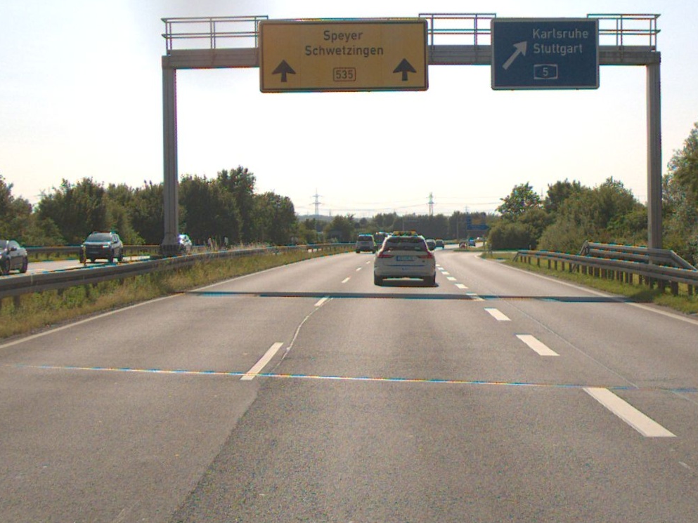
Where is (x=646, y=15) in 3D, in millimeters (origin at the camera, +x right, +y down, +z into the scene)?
(9316, -7353, 34985)

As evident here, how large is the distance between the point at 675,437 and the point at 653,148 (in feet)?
91.8

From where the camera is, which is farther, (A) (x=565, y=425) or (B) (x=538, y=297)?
(B) (x=538, y=297)

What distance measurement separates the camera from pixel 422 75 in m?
35.1

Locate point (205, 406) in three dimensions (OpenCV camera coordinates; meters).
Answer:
(-1.25, 1.21, 10.10)

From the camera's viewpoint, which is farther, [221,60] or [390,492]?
[221,60]

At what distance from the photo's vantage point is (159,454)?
26.3 feet

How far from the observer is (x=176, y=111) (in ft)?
118

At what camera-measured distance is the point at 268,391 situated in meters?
11.2

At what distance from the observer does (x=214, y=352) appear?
48.3 ft

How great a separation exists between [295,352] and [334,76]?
21.4 metres

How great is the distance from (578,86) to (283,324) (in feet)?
61.5

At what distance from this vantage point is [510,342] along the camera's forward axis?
16.1 meters

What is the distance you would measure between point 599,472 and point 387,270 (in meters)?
25.5

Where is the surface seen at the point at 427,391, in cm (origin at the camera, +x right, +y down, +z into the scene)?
(77, 123, 1123)

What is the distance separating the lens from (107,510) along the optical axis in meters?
6.36

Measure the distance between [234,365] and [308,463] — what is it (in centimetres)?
580

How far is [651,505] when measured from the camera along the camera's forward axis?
21.2 feet

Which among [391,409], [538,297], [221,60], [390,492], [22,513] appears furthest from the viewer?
[221,60]

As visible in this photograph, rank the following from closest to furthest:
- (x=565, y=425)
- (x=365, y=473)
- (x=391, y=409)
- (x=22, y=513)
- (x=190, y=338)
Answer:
(x=22, y=513) < (x=365, y=473) < (x=565, y=425) < (x=391, y=409) < (x=190, y=338)

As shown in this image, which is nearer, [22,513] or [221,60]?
[22,513]

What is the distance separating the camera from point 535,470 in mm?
7419

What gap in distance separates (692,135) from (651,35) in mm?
39987
